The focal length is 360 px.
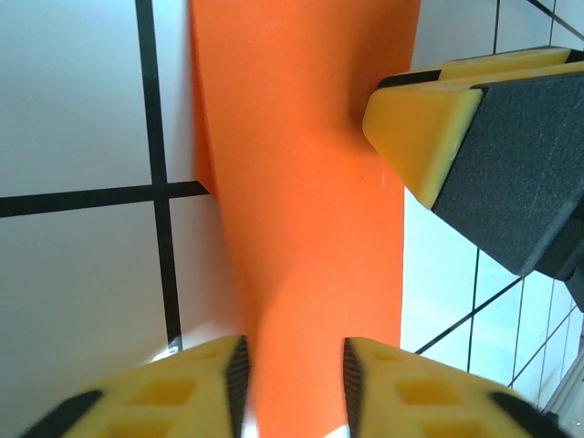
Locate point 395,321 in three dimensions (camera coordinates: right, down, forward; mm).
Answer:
(50, 48, 170)

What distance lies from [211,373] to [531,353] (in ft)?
1.287

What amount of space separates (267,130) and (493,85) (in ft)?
0.200

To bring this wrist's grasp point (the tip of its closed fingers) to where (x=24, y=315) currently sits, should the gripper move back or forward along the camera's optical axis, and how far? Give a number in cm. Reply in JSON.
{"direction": "back", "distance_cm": 1.8}

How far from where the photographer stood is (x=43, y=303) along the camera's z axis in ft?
0.255

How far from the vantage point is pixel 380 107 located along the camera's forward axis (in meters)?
0.116

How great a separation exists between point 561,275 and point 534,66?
67 millimetres

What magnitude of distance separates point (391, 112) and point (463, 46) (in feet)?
0.343

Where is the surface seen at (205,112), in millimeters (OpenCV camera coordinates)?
(-22, -29, 96)

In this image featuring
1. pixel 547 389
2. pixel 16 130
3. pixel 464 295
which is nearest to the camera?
pixel 16 130

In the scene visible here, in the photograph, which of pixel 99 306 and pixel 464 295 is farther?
pixel 464 295

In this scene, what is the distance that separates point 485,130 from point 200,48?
7.6 cm

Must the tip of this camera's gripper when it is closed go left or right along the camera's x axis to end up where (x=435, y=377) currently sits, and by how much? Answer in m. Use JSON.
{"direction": "right", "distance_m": 0.027}

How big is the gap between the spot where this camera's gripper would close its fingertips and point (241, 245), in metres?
0.035

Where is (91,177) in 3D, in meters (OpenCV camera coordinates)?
(-0.045, -0.010, 0.081)

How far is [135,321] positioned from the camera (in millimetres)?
92

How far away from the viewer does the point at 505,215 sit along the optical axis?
9.9 cm

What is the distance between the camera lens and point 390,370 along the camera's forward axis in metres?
0.071

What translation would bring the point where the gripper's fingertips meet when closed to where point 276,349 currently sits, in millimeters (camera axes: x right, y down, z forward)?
(-6, 10, 30)

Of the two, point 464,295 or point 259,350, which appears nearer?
point 259,350

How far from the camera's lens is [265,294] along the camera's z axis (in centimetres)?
11.7

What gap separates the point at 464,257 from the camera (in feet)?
0.709

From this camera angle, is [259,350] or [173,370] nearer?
[173,370]

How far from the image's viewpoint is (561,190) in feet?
0.298

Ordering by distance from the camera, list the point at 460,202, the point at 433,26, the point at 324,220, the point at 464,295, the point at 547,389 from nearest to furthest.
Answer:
the point at 460,202 < the point at 324,220 < the point at 433,26 < the point at 464,295 < the point at 547,389

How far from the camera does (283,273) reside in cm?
12.1
